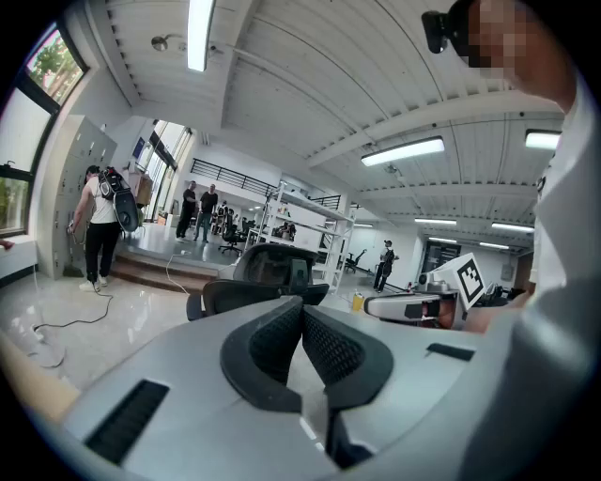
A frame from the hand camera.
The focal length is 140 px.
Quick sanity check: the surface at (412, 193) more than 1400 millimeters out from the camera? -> Yes
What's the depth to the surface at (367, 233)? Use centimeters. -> 540.2
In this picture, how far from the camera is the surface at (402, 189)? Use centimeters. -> 279.1
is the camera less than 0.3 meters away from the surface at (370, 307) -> Yes
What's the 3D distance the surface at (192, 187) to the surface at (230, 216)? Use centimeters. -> 126.9
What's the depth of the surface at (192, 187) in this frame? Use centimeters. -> 297.4
